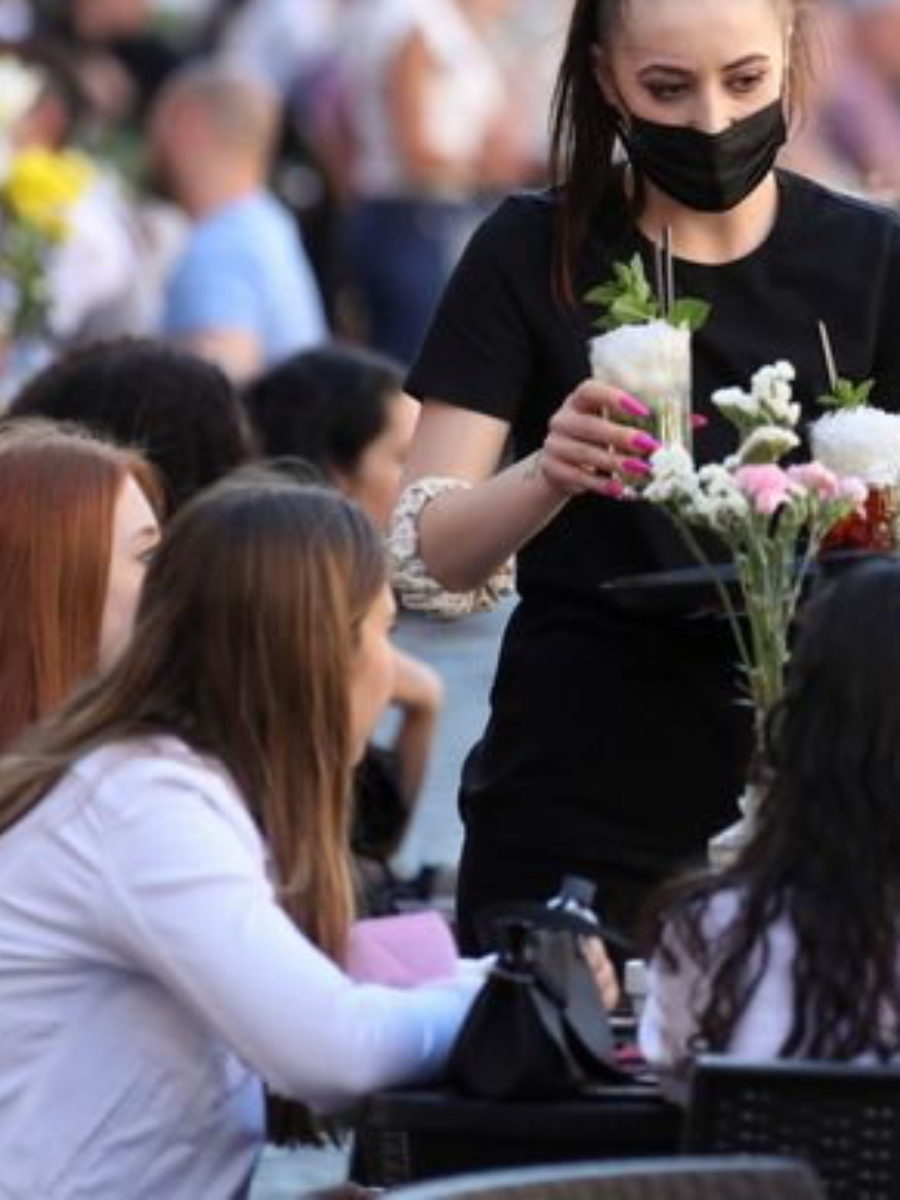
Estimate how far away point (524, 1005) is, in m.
7.062
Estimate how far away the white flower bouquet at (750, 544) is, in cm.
760.9
